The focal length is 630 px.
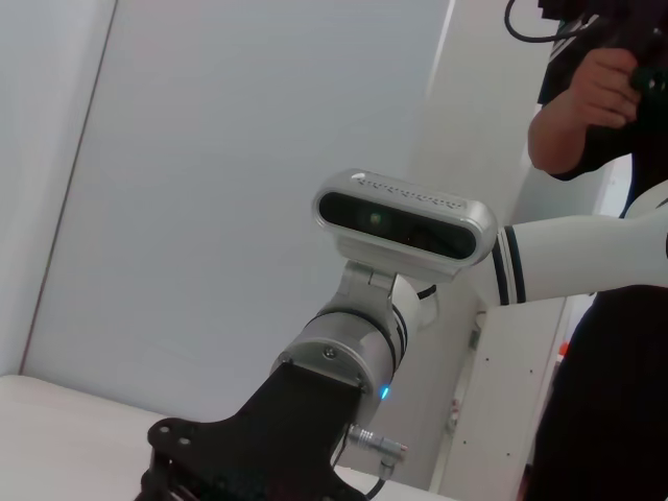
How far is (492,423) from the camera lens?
175.1 centimetres

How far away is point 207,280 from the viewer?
77.2cm

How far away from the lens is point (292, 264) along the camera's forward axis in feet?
2.508

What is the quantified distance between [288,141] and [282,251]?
0.435 feet

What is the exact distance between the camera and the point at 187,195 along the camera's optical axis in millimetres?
773

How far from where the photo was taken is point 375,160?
760 mm

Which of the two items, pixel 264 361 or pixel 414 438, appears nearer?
pixel 264 361

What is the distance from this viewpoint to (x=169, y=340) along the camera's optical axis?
2.543 feet

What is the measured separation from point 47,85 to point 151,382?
1.182 ft

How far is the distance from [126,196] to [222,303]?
0.175m

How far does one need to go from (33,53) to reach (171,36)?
17.4 centimetres

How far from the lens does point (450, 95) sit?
5.734ft

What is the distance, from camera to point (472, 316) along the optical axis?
5.935 ft

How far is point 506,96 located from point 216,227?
1259mm

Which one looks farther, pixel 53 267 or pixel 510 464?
pixel 510 464

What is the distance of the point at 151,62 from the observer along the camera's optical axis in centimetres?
77.5

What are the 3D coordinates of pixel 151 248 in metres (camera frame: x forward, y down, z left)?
(0.776, -0.006, 0.213)

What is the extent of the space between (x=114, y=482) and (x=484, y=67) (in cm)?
152.3

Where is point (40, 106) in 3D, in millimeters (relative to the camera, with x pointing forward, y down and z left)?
(687, -157, 307)

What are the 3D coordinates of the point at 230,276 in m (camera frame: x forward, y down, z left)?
(0.770, 0.027, 0.117)
